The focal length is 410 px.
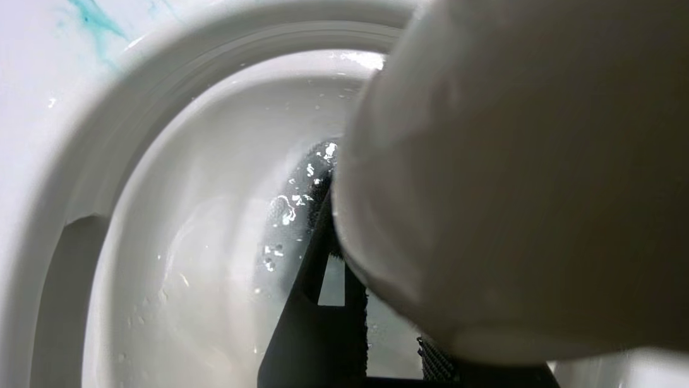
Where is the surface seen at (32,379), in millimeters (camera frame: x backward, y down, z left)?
(-197, 91, 153)

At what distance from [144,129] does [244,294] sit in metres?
0.157

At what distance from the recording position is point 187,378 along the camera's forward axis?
29.2cm

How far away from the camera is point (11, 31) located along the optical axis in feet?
0.572

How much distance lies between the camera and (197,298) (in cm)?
30.2

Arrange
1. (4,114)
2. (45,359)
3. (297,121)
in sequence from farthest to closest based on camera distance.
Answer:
(297,121) > (45,359) > (4,114)

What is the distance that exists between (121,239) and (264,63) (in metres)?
0.135

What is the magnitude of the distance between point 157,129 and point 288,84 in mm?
79

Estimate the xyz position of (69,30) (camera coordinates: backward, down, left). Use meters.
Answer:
(-0.174, -0.069, 0.115)

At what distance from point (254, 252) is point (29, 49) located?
198 mm

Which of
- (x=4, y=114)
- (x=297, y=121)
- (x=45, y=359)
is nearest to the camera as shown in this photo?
(x=4, y=114)

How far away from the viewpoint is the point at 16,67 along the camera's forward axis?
175 millimetres

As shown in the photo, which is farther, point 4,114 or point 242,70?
point 242,70

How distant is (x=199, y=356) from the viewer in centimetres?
30.0

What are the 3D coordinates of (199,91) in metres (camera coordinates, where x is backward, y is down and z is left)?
(-0.230, -0.057, 0.081)

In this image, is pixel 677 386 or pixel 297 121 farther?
pixel 297 121

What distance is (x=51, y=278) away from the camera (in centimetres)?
20.0

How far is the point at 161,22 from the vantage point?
6.79 inches

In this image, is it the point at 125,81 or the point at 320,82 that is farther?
the point at 320,82

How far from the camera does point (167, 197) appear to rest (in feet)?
0.865

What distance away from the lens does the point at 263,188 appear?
1.052 feet

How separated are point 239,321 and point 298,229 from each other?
87 millimetres

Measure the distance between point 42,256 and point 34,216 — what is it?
0.075 ft
